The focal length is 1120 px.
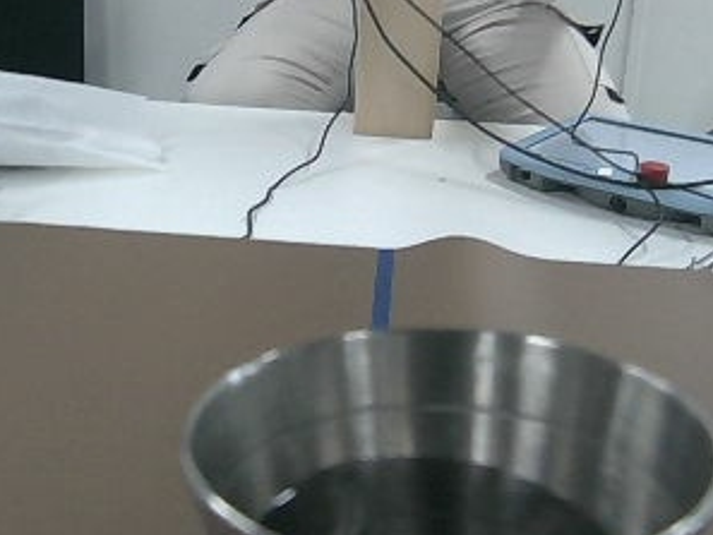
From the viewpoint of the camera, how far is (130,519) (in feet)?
1.542

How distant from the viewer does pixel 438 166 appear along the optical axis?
1284 mm

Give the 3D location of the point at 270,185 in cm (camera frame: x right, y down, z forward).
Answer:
(-9.4, -8.9, 121.0)

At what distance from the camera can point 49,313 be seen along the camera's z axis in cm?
65.1

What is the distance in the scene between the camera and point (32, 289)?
68.2 cm

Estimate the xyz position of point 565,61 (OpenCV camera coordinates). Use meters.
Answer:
(0.291, -0.288, 1.544)

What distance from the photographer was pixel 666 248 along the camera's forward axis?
3.420 feet

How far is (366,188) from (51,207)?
0.330 meters

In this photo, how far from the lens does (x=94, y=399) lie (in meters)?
0.559

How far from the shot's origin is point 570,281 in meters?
0.714

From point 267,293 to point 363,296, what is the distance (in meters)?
0.059

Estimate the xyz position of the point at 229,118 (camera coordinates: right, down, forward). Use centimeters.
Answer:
(-16.7, -19.6, 145.3)

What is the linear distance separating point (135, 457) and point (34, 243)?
28.4 centimetres

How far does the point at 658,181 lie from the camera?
1136mm

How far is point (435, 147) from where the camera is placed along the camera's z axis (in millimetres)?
1357
